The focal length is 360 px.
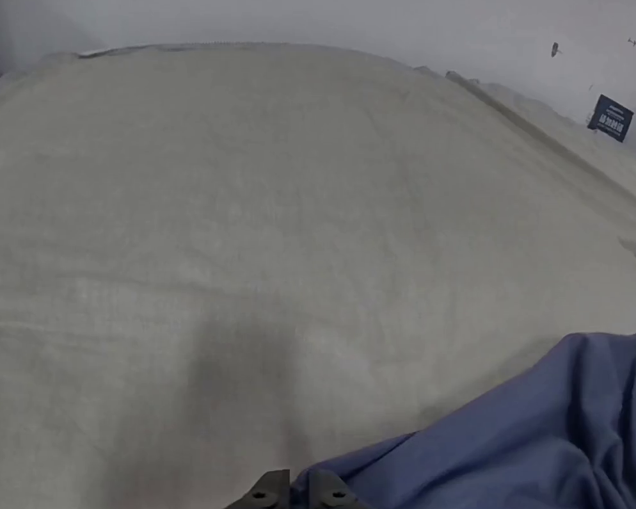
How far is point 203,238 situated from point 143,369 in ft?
0.314

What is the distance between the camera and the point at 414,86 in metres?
0.604

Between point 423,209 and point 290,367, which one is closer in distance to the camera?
point 290,367

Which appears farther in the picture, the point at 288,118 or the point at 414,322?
the point at 288,118

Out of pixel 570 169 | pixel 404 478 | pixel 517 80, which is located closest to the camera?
pixel 404 478

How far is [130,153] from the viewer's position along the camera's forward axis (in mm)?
297

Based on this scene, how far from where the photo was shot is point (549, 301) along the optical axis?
0.763 ft

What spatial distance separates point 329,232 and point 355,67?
52.7 centimetres

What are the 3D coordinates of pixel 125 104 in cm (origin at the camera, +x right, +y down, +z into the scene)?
(-23.6, -19.9, 39.9)

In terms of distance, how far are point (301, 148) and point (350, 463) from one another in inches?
10.83

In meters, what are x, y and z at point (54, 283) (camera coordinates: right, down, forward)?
(-0.156, 0.012, 0.179)

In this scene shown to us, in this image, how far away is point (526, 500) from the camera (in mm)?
133

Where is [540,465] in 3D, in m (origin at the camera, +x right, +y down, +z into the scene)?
(0.116, 0.101, 0.142)

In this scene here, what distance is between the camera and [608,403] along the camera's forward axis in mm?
162

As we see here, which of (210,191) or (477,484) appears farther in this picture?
(210,191)

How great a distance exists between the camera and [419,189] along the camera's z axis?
1.012 feet

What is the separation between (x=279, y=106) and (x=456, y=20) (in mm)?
695

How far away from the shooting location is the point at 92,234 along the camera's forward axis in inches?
8.41

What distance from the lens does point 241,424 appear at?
0.464ft

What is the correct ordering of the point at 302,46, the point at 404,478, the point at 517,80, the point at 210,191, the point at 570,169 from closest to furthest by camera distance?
the point at 404,478 < the point at 210,191 < the point at 570,169 < the point at 302,46 < the point at 517,80

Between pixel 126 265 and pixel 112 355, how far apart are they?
63 mm

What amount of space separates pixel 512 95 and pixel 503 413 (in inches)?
34.39

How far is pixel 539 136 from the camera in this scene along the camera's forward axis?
0.537 m
